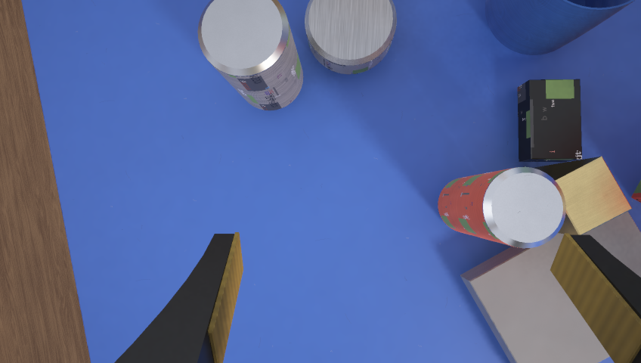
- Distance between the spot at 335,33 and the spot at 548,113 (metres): 0.206
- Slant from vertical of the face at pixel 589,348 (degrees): 90
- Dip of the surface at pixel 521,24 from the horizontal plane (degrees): 89
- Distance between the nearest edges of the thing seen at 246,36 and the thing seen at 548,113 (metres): 0.209
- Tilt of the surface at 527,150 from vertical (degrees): 2
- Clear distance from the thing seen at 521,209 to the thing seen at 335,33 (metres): 0.134
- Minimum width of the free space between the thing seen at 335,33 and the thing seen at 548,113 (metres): 0.129
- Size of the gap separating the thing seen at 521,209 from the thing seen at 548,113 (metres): 0.040
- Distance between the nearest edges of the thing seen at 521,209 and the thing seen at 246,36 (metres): 0.168
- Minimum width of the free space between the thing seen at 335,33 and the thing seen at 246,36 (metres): 0.015
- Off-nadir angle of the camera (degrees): 4
